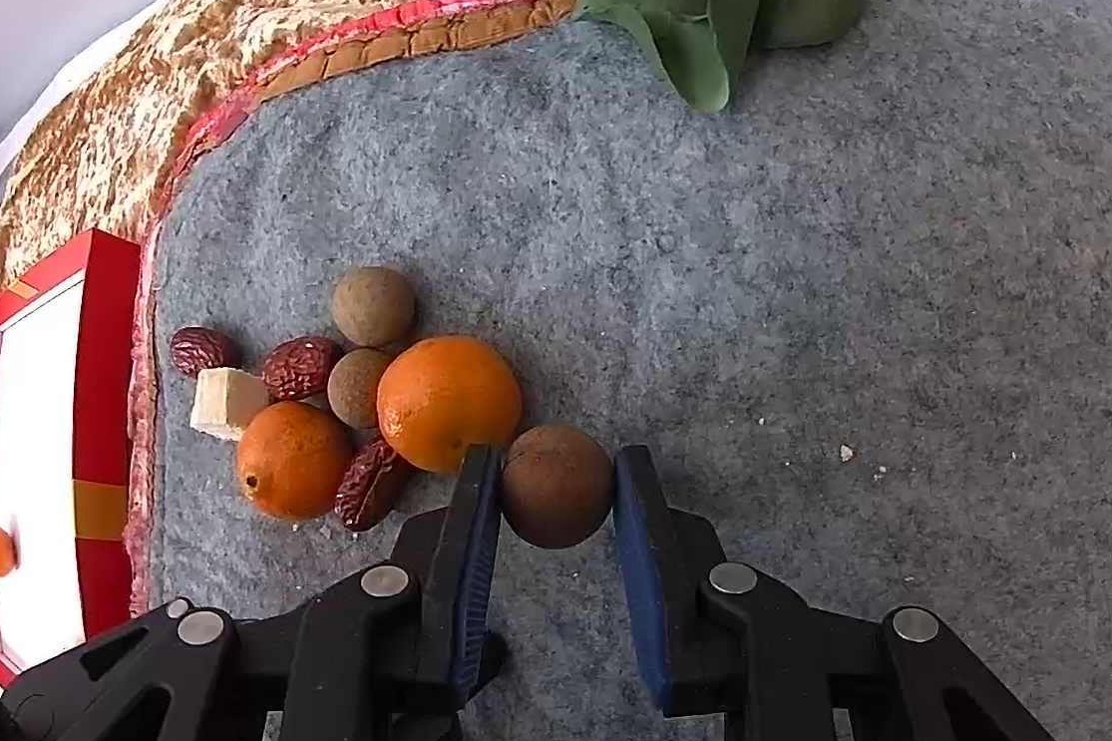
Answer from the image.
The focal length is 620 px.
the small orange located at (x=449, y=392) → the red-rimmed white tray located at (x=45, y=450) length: 30 cm
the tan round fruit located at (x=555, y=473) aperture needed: 2 cm
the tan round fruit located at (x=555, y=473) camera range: 11 cm
